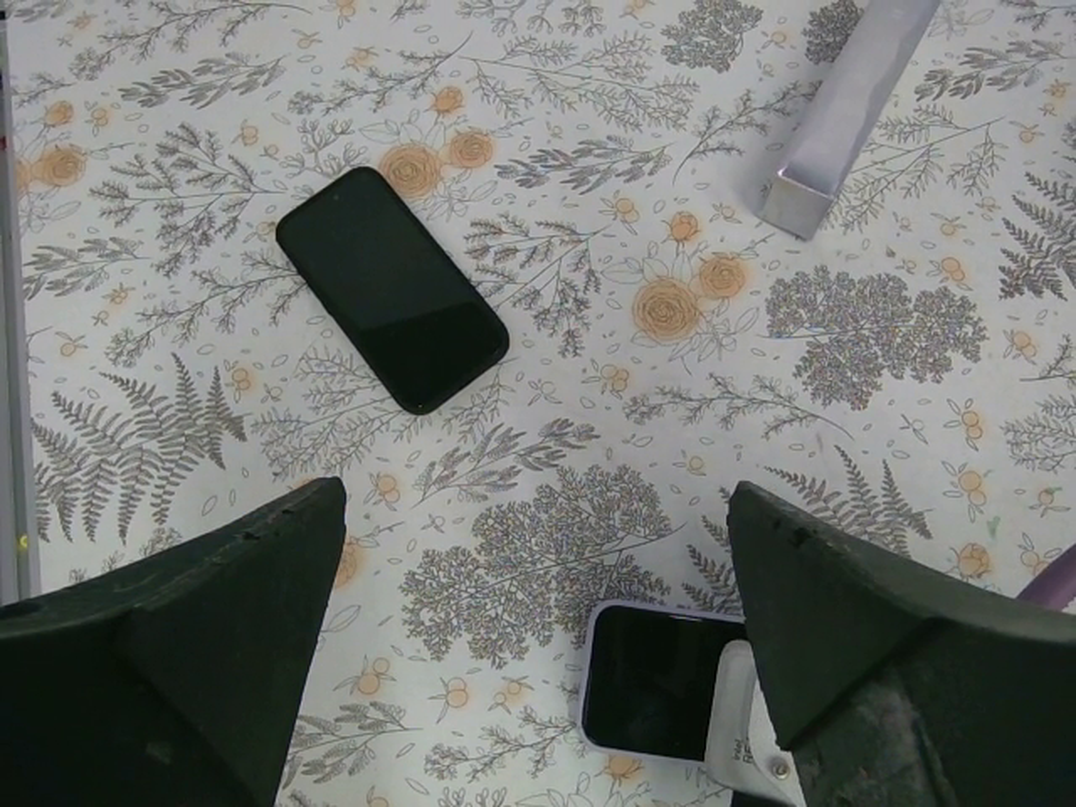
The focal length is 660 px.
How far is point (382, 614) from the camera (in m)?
0.355
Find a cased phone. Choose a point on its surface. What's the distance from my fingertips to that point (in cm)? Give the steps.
Where the fingertips would meet: pixel (531, 494), depth ≈ 14.9 cm
Cased phone: pixel (654, 681), depth ≈ 33.8 cm
Forward = object depth − fingertip depth = 33.8 − 14.9 = 18.9 cm
Right of the fingertips ≈ 6.1 cm
Down from the fingertips ≈ 12.1 cm
Total distance = √(forward² + right² + down²) = √(18.9² + 6.1² + 12.1²) = 23.3 cm
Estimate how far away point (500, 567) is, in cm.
36.0
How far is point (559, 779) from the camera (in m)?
0.337
